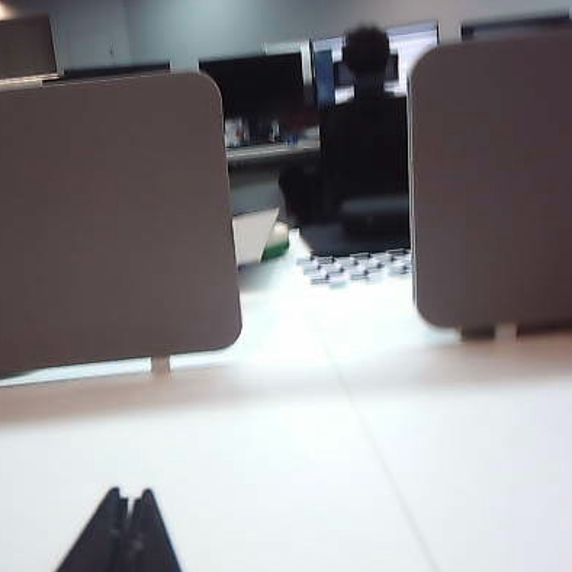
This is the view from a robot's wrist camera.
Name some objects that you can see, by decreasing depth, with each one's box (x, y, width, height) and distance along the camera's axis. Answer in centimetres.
- black computer monitor: [199, 52, 110, 66], 418.4 cm
- green object: [261, 222, 29, 39], 125.8 cm
- black and white checkerboard: [298, 248, 114, 39], 113.6 cm

